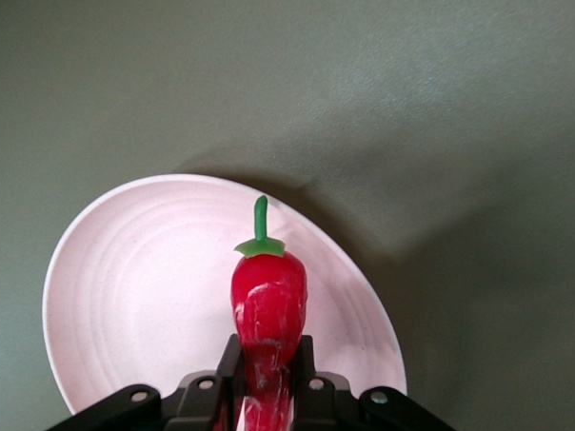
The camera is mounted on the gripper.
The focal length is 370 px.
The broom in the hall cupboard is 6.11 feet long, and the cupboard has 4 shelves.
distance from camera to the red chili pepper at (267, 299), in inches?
Looks like 5.1in.
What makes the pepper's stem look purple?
The stem is green, not purple
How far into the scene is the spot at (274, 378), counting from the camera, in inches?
That's 5.3in.
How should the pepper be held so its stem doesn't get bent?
Gently, by its body
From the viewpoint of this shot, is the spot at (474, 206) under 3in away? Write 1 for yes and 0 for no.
0
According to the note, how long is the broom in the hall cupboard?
The broom is 6.11 feet long.
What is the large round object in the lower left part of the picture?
A pale pink plate
